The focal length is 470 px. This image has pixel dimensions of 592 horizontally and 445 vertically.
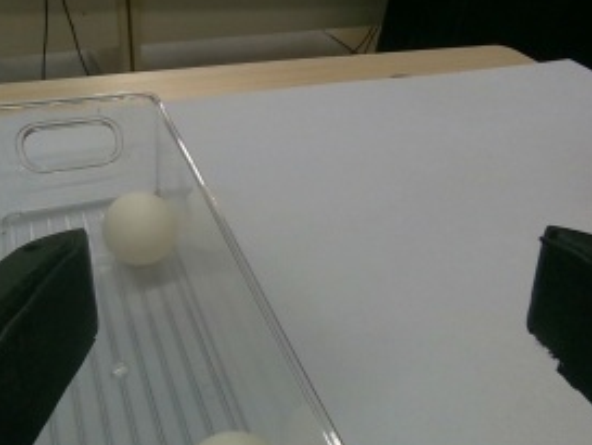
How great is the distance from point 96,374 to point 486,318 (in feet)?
0.698

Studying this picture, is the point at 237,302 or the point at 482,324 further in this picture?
the point at 482,324

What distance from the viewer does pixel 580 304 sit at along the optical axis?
0.254 feet

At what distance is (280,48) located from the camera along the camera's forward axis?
1662mm

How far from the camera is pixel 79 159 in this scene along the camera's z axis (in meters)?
0.273

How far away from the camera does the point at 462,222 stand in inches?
13.51

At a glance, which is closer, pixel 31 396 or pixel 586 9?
pixel 31 396

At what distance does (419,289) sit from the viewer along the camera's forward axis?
0.941ft

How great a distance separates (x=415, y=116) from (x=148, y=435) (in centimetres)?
36.1

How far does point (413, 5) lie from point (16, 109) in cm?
140.8

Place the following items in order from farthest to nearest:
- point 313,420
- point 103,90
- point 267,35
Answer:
point 267,35, point 103,90, point 313,420

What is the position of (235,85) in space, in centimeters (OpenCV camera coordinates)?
(-6.3, -14.0, 47.9)

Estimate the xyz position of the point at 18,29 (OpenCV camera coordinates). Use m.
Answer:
(-0.770, -0.536, 1.243)

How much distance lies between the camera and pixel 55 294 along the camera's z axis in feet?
0.230

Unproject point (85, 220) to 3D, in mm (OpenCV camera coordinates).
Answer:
(-128, -1, 278)

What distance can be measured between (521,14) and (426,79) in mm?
928

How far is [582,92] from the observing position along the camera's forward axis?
1.826ft

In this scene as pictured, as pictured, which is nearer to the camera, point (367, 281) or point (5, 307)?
point (5, 307)

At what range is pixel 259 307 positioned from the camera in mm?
165

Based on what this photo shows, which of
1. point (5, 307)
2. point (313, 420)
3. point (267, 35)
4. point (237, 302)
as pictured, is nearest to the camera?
point (5, 307)

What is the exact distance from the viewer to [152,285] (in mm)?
253

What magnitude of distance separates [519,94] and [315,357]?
425 millimetres

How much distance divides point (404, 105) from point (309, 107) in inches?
3.95
